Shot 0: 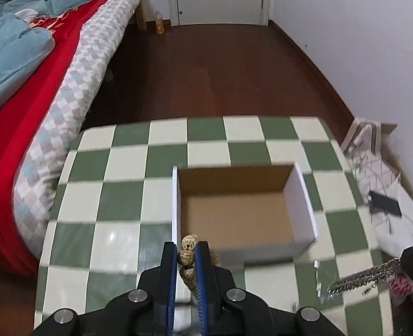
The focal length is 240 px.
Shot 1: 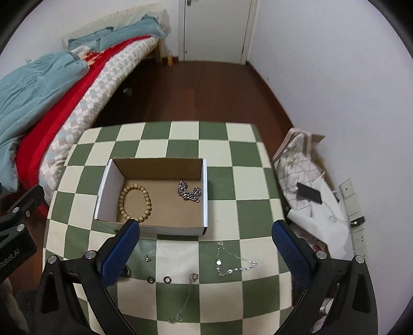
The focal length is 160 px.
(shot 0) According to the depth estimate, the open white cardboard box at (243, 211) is 0.364 meters from the camera.
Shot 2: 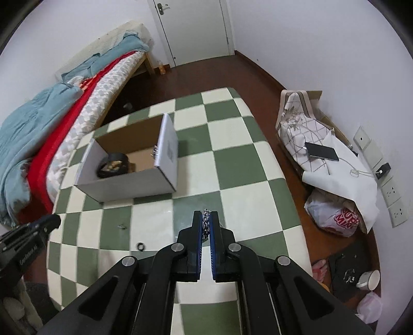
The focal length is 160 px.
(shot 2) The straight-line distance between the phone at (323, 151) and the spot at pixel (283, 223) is 0.488 meters.
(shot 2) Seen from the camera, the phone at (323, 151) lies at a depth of 0.491 meters.
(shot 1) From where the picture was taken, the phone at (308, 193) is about 0.592 meters away.
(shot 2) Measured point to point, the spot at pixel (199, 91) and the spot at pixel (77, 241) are 1.362 meters apart.
